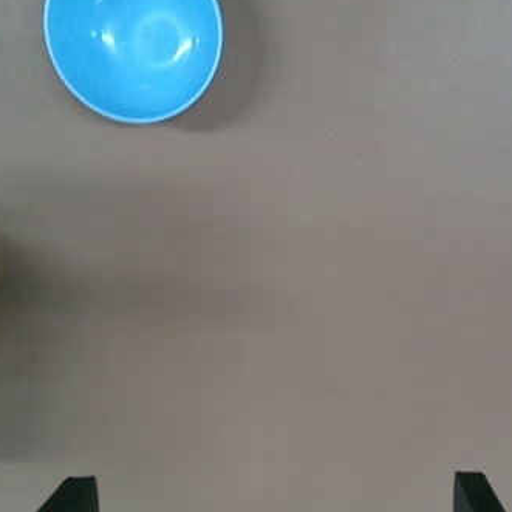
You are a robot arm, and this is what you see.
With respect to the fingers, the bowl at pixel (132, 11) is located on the left.
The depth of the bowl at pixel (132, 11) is 0.486 meters.
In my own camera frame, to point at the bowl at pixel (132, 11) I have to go up.
